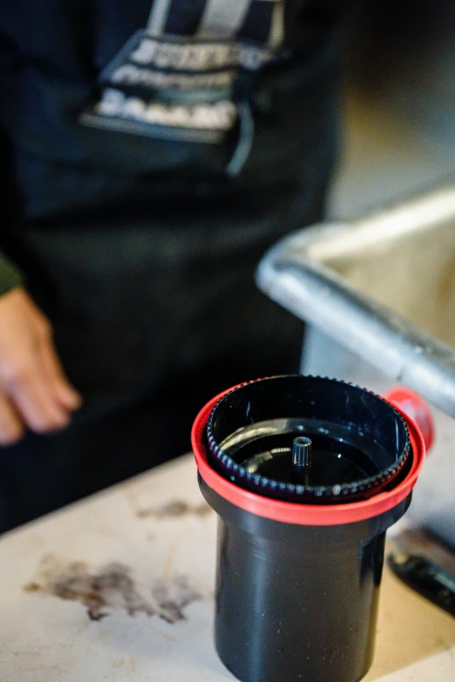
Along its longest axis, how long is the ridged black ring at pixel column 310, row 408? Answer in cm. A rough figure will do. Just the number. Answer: 11
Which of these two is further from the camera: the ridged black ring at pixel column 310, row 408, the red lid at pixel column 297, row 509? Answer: ridged black ring
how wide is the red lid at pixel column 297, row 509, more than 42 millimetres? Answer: yes
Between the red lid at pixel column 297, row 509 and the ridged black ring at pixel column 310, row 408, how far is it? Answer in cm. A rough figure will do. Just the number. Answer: 10
